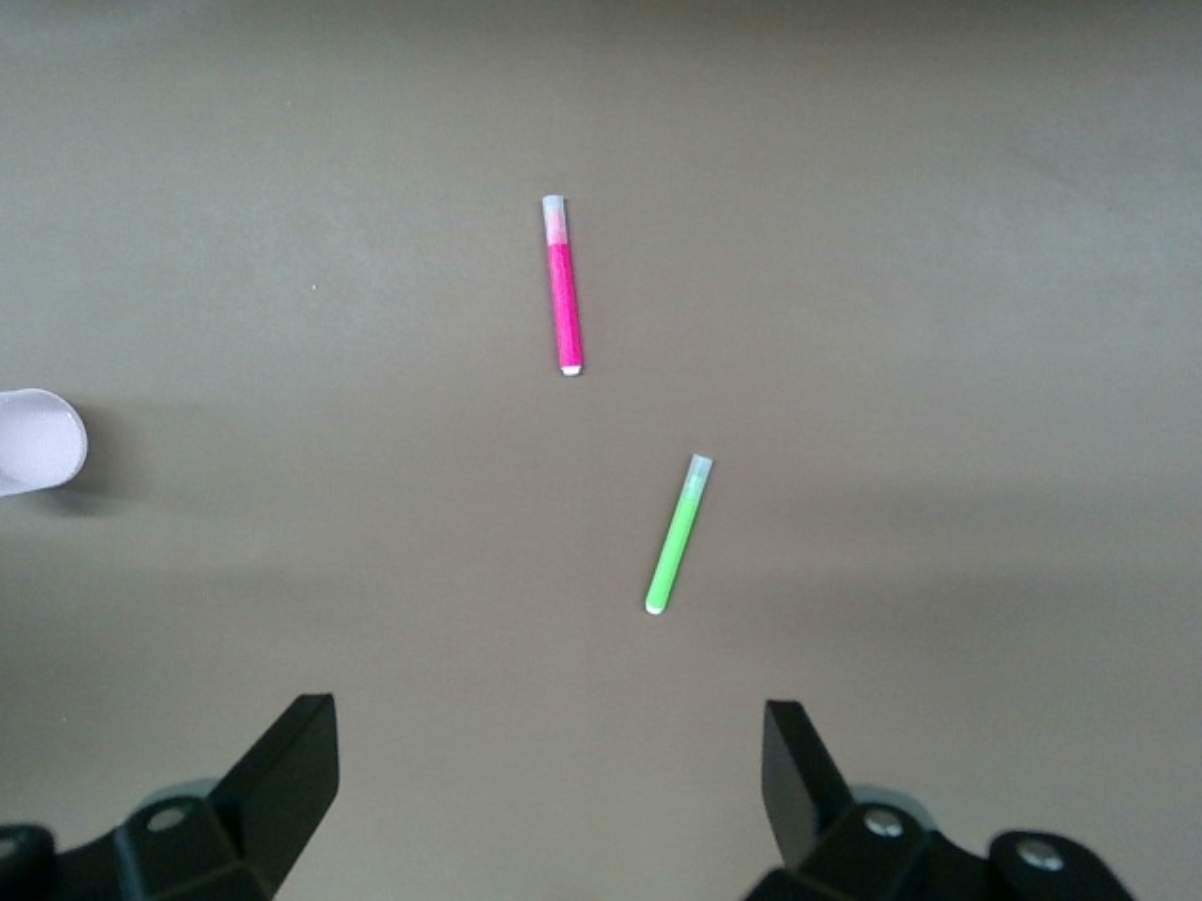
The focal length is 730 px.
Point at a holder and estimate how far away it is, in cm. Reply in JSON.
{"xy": [38, 442], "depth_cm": 55.0}
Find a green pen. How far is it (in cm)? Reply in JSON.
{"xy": [677, 534], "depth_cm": 57.3}
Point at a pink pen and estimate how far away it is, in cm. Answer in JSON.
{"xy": [564, 284], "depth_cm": 54.4}
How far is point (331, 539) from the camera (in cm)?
59.1
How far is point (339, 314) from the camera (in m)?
0.565
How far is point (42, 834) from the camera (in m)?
0.136
